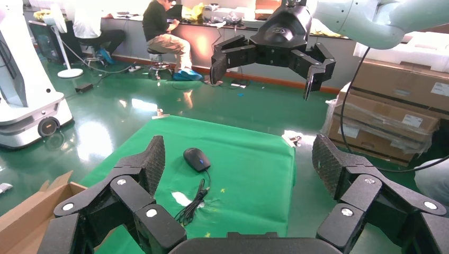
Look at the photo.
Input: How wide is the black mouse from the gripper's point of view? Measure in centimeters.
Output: 6.1 centimetres
